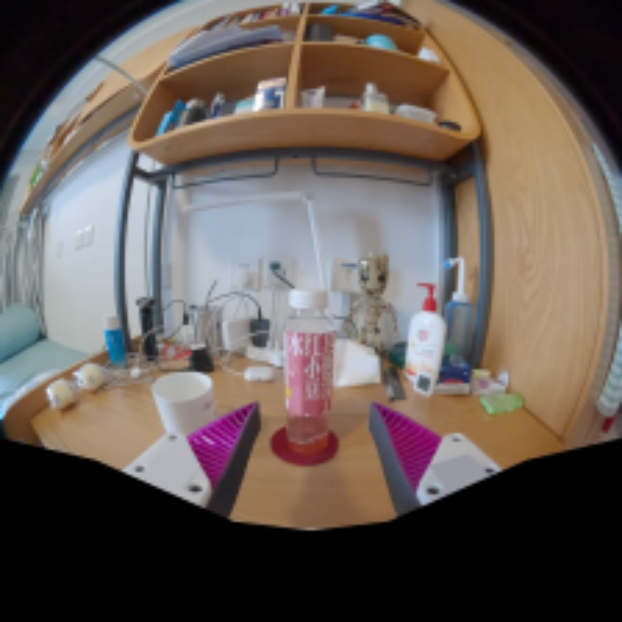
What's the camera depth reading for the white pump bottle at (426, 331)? ~16.2 inches
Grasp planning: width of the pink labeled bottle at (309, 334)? ~1.8 inches
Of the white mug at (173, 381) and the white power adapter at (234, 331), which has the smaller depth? The white mug
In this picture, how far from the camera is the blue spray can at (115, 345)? ~15.2 inches
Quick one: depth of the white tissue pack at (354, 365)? ~17.1 inches
